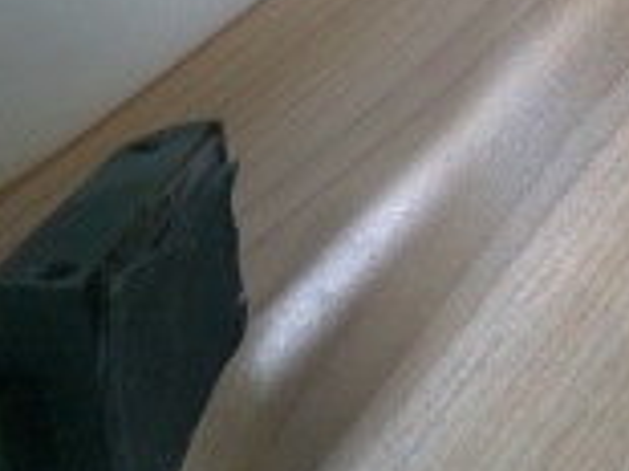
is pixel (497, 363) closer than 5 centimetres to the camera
no

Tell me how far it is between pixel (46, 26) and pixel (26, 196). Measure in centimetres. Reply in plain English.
The vector from pixel (46, 26) to pixel (26, 196) has a length of 2.8 centimetres.

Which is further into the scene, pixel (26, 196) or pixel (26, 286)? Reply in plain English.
Given pixel (26, 196) and pixel (26, 286), the farther one from the lens is pixel (26, 196).

